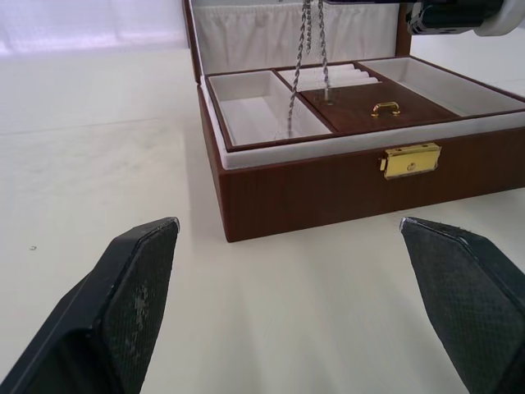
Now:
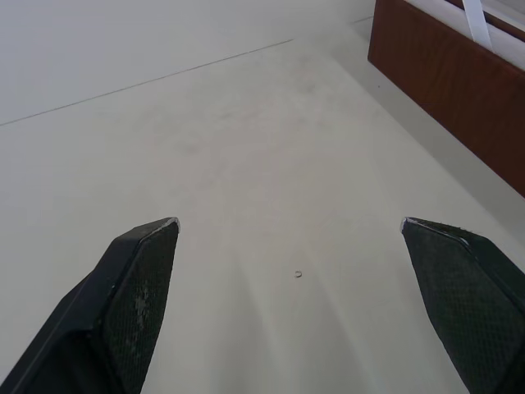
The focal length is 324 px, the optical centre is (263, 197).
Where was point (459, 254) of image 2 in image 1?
on the gripper
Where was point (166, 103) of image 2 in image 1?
[53, 141]
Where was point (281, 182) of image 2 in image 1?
[78, 195]
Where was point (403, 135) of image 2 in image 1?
[185, 178]
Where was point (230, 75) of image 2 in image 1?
[110, 130]
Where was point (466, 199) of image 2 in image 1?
[187, 220]
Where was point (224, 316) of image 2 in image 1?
out of view
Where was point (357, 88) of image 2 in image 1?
[183, 148]
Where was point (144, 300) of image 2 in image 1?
on the gripper
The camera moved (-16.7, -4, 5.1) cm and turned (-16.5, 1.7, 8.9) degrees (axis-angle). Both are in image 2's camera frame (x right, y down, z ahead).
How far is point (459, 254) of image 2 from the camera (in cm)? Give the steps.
Same point in image 1: it moves with the camera, so can't triangulate
Estimated depth ~ 7.2 cm
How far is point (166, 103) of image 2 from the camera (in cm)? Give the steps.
Same point in image 1: (53, 141)
Lens distortion: small
With the camera's turn undone = (53, 141) rotated by (16.5, -1.7, -8.9) degrees = (6, 74)
Parallax in x = 6 - 166 = -160 px
Pixels from centre = 6 - 263 = -257 px
Depth = (focal length * move right - pixels from centre * move ahead) / parallax = (324 * (-16.7) - (-257) * 5.1) / (-160) = (-5410.8 - (-1310.7)) / (-160) = -4100.1 / (-160) = 25.6 cm
